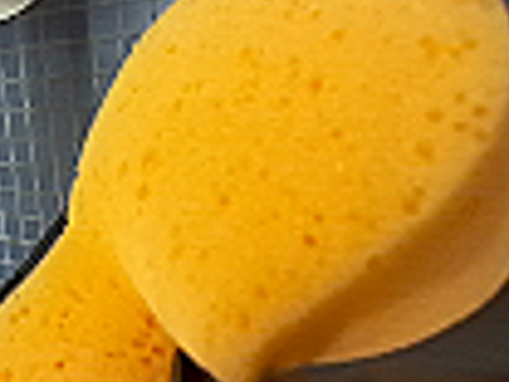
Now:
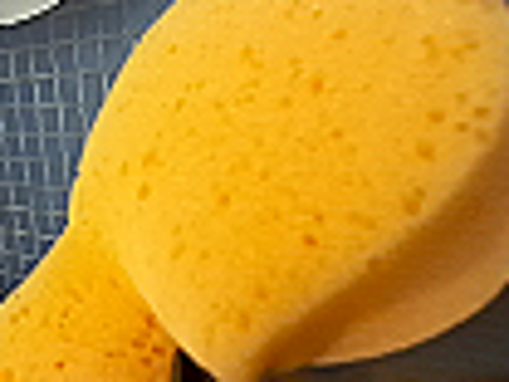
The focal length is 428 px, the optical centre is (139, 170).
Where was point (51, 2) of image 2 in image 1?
[17, 7]
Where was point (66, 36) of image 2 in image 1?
[31, 41]
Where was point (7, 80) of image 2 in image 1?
out of view
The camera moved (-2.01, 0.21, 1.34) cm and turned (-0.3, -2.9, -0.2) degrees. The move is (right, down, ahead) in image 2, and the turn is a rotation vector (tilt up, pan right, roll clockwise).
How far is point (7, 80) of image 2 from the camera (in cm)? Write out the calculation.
In image 1: out of view, so can't triangulate
Depth ≈ 82.4 cm
